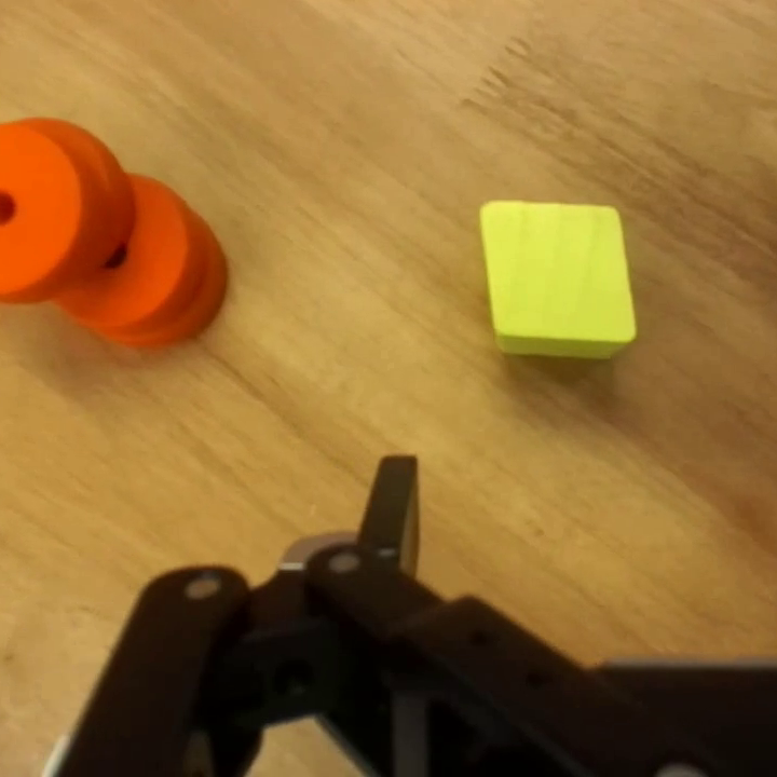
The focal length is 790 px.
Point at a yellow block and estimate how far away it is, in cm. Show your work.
Location: (555, 244)
Edges: (489, 287), (627, 269)
Size in pixels = √((627 - 489)² + (287 - 269)²) = 139 px
Physical size ≈ 2.8 cm
Depth = focal length × physical size / size in pixels = 790 × 2.8 / 139 = 15.9 cm
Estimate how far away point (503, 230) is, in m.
0.162
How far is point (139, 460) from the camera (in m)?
0.199
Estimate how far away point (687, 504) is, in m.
0.191
